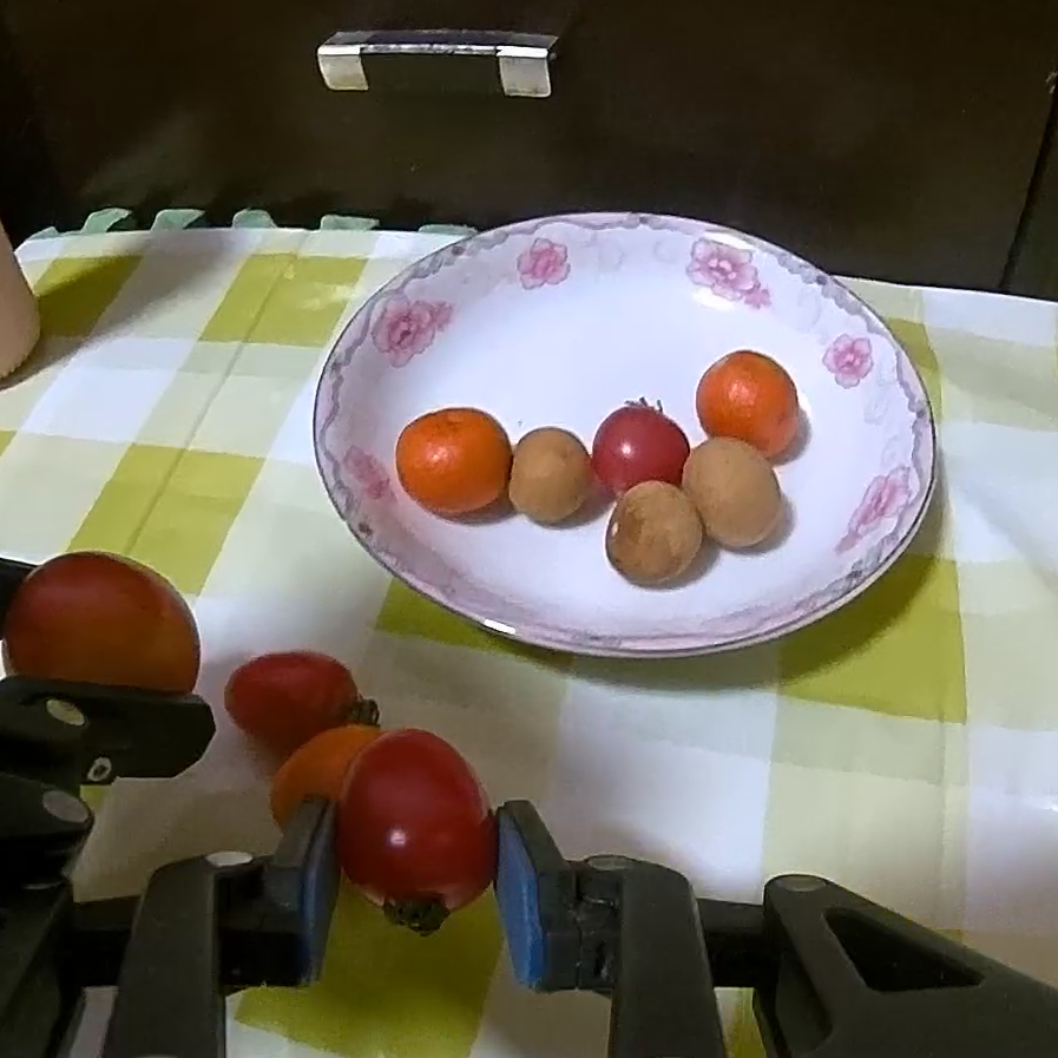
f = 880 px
### Between the small red tomato at (636, 444) and the larger red fruit at (105, 619), which would max() with key set to pixel x return, the small red tomato at (636, 444) or the larger red fruit at (105, 619)?
the small red tomato

### Which way would a fan aimed from the small red tomato at (636, 444) at the larger red fruit at (105, 619) push the air, left or right as seen by the camera?
left

### A caption banner slides in from one edge of the photo. From which edge, top or bottom, must it come to cover the small red tomato at (636, 444) before the cherry tomato at (413, 810)?
top

